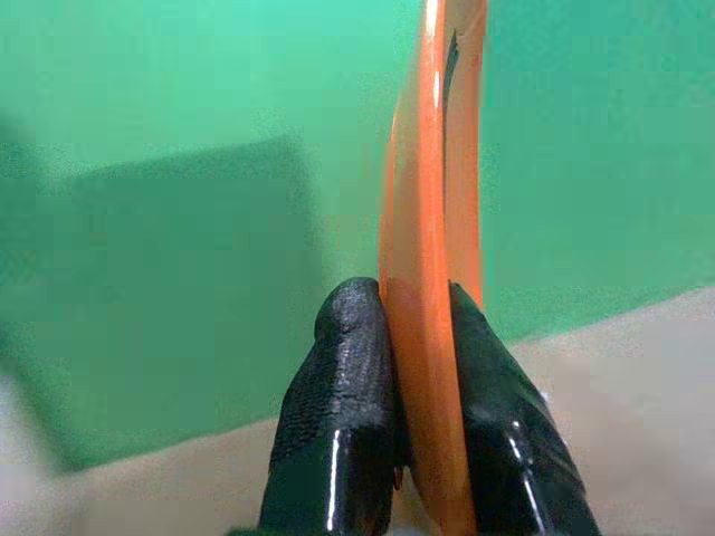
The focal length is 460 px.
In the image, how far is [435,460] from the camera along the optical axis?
0.198 ft

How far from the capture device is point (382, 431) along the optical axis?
0.192ft

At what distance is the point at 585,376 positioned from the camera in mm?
348

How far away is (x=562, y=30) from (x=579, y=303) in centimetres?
22.1

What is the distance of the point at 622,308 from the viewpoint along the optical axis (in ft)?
1.360

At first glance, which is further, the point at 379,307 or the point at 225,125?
the point at 225,125

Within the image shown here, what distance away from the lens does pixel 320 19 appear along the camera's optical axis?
25.3cm

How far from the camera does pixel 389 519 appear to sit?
0.216 feet

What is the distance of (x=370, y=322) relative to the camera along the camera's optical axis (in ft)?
0.236

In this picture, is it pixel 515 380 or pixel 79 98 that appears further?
pixel 79 98

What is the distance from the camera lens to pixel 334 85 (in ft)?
0.886

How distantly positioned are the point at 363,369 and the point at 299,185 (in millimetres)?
240

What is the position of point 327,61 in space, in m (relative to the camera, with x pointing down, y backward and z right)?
(-0.120, -0.263, -0.019)

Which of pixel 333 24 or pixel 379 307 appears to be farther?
pixel 333 24

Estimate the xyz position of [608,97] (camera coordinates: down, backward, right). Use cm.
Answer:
(-12.1, -32.1, 17.7)

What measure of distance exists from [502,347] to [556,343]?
0.359m
